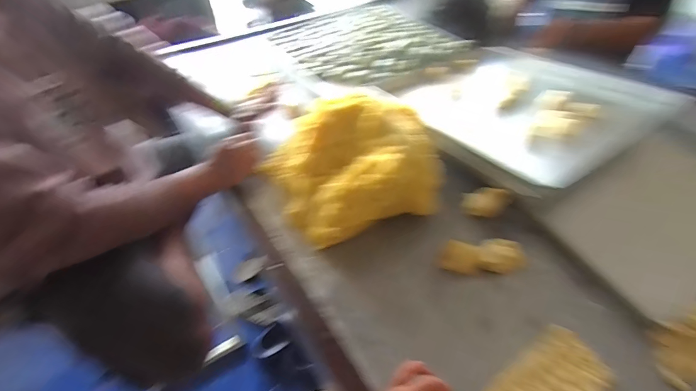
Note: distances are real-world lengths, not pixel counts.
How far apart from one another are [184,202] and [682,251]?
91.5 centimetres

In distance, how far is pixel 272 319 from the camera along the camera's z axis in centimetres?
116.5

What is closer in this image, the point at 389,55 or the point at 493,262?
the point at 493,262

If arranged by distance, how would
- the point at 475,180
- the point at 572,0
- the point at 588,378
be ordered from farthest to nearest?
the point at 572,0 → the point at 475,180 → the point at 588,378

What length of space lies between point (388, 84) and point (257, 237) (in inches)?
21.94

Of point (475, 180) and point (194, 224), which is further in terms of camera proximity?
point (194, 224)

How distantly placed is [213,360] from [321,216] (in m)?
0.85

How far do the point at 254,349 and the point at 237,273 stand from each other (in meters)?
0.29

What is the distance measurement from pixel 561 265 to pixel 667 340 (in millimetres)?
156

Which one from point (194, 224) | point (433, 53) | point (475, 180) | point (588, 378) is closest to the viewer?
point (588, 378)

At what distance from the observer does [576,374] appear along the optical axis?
1.484 feet

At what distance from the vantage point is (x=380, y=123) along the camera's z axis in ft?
1.90

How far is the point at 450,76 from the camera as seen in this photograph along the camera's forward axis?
3.184ft

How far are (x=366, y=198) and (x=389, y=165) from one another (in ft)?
0.22

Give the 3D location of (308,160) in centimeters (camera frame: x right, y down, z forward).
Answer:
(-6.8, -6.1, 61.3)

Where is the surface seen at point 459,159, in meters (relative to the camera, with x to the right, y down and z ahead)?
(0.210, -0.068, 0.665)

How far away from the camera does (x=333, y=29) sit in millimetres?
1162

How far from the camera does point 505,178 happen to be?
0.63 m

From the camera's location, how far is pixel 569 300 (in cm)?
54.9

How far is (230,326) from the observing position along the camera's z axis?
45.83 inches

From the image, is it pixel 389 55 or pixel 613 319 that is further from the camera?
pixel 389 55

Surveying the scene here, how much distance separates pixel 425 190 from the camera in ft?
1.96

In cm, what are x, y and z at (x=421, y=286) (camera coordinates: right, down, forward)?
(11.7, 14.4, 55.4)
